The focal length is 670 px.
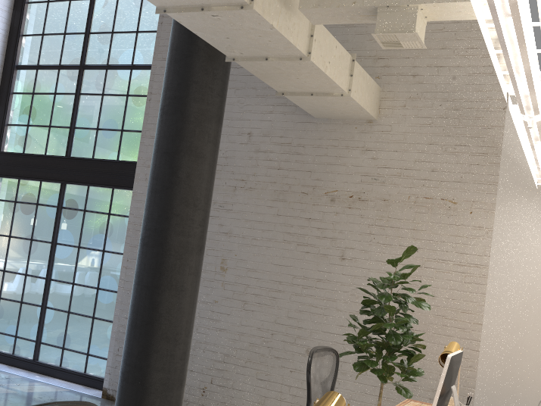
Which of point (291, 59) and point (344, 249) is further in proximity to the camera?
point (344, 249)

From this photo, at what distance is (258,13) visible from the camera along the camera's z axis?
3776mm

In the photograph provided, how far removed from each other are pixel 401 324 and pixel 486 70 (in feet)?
10.1

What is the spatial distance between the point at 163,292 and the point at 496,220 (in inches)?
108

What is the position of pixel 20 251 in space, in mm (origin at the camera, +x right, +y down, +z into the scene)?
(-3009, 579, 7995)

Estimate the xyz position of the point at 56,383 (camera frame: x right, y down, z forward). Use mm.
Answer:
(-2333, 1966, 7235)

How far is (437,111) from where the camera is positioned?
584cm

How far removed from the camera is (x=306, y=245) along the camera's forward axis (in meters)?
6.17

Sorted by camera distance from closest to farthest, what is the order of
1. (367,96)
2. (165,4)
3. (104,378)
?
(165,4), (367,96), (104,378)

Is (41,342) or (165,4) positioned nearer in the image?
(165,4)

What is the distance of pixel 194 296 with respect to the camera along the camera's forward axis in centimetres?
527

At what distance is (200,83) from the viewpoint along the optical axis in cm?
524

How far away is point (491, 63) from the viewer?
571cm

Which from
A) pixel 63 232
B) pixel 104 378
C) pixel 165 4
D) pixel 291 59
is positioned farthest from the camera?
pixel 63 232

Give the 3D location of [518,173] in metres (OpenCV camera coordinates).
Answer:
(2.01, -0.24, 5.50)

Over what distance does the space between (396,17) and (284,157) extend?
9.27ft

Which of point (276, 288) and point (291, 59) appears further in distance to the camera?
point (276, 288)

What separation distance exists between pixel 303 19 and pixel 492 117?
2.13 meters

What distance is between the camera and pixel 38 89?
27.0 feet

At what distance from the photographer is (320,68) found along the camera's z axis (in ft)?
15.4

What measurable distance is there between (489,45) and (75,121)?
636 centimetres

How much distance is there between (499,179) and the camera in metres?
5.55

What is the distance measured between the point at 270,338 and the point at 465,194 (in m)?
2.17
